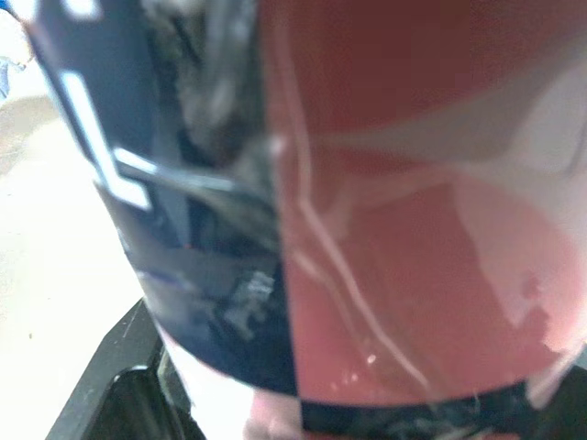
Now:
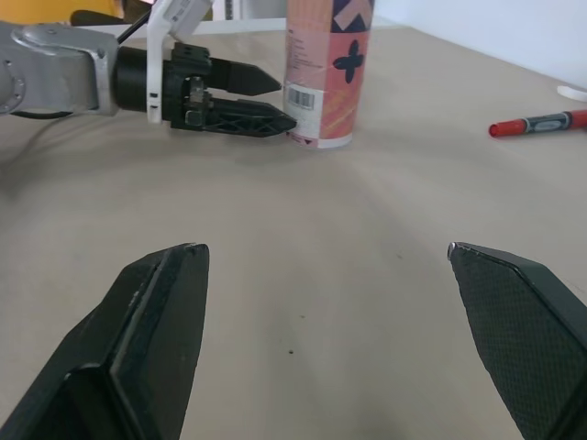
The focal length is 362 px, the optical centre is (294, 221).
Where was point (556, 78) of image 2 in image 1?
out of view
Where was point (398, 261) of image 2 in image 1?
out of view
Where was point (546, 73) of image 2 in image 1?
out of view
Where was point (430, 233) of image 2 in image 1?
out of view
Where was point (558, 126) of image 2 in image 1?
out of view
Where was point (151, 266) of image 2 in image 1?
on the gripper
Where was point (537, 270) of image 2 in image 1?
on the gripper
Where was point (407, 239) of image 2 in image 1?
out of view
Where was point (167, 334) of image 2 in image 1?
on the gripper
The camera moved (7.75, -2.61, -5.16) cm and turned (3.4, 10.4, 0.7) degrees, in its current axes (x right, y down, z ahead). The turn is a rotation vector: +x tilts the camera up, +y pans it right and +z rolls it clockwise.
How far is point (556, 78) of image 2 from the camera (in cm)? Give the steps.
Same point in image 1: out of view, so can't triangulate
Depth by eye ≈ 52.8 cm
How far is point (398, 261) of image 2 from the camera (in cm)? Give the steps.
Same point in image 1: out of view, so can't triangulate
Depth by eye ≈ 21.2 cm
